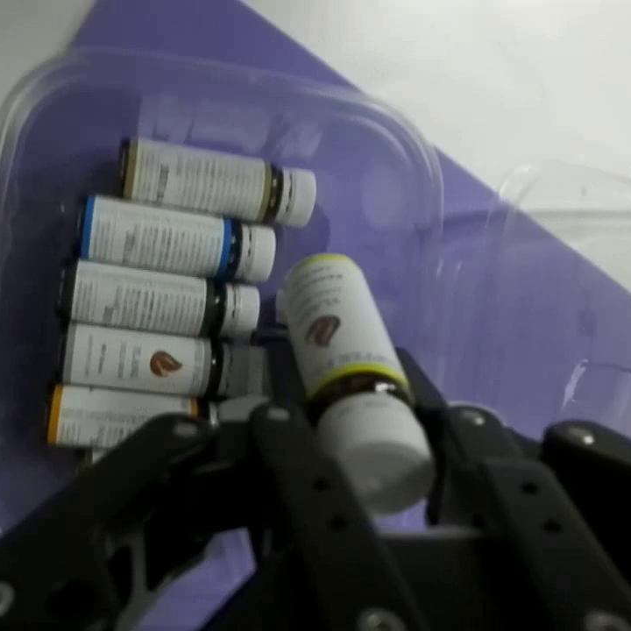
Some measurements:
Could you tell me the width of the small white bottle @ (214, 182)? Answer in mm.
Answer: ~23 mm
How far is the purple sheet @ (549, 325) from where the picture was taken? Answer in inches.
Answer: ~11.7 in
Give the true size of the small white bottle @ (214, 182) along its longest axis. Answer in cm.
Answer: ~7.6 cm
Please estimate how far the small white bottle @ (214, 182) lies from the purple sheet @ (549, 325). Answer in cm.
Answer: ~17.2 cm
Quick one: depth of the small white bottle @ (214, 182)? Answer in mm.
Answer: ~240 mm
